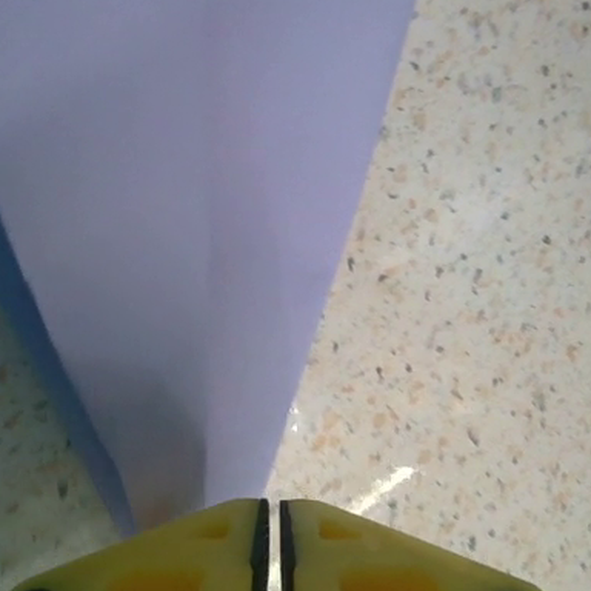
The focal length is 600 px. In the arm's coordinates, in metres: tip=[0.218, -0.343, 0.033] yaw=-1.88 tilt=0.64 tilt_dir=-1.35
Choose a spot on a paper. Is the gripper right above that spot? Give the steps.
Paper: pixel (168, 102)
Going straight down, the gripper lands at: (217, 482)
Gap right in the image ≈ -0.010 m
Gap up in the image ≈ 0.065 m
Image right, in the arm's axes = (cos(yaw), sin(yaw)) = (cos(-1.88), sin(-1.88)) = (-0.304, -0.953)
Image up, in the arm's axes = (-sin(yaw), cos(yaw)) = (0.953, -0.304)
Move = gap right × image right + gap up × image up = -0.010 × (-0.304, -0.953) + 0.065 × (0.953, -0.304) = (0.065, -0.010) m
Goal = tip + move = (0.218, -0.343) + (0.065, -0.010) = (0.283, -0.353) m
Length of the move = √(0.065² + (-0.010)²) = 0.066 m
Lined up (within 0.02 m)? 0.066 ≥ 0.02, so no
